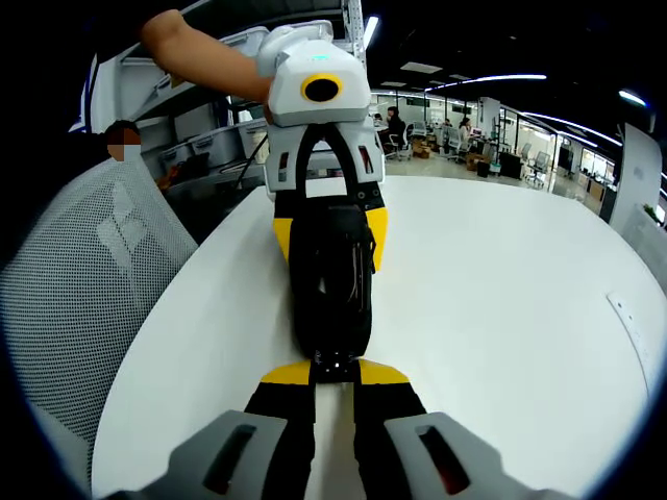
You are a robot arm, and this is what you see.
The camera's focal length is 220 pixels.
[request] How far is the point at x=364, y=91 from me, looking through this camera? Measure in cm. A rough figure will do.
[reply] 12 centimeters
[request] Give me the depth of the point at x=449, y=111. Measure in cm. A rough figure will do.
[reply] 438 centimeters
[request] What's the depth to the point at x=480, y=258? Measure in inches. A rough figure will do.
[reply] 8 inches
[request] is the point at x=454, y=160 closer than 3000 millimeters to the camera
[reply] no
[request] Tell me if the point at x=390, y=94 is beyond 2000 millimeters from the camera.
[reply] yes
